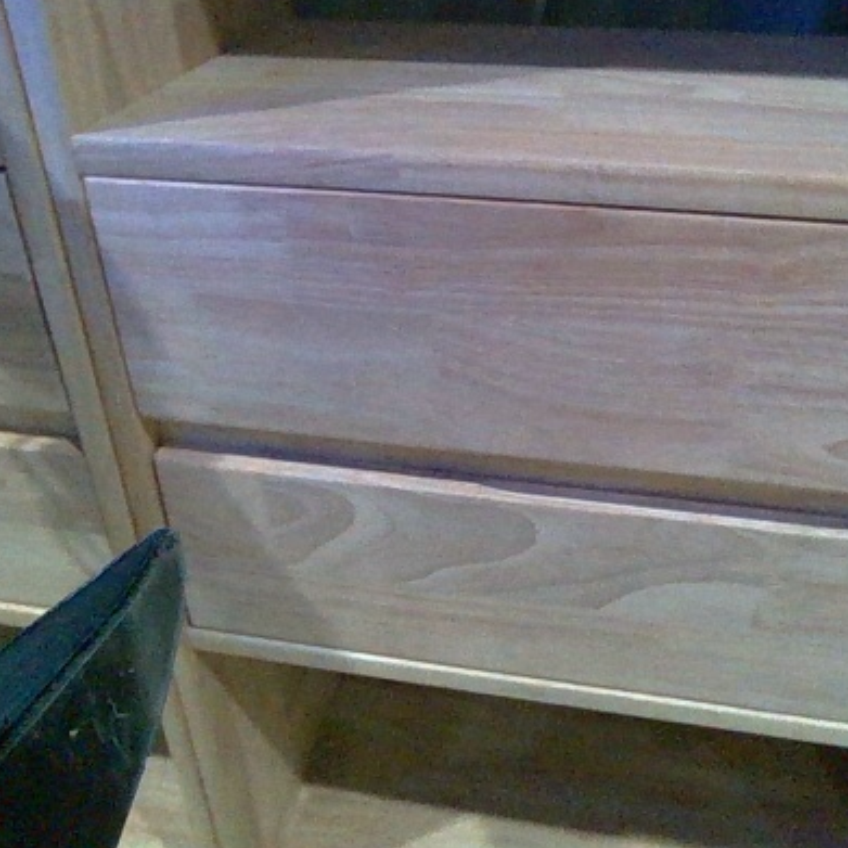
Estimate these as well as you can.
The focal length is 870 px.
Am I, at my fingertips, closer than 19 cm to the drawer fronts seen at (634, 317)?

no

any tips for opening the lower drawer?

Pull its top edge straight out, gently.

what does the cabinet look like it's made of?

It looks like light-coloured wood with visible grain.

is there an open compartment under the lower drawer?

Yes, there's an open space right below it.

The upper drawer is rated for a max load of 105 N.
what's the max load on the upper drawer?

105 N

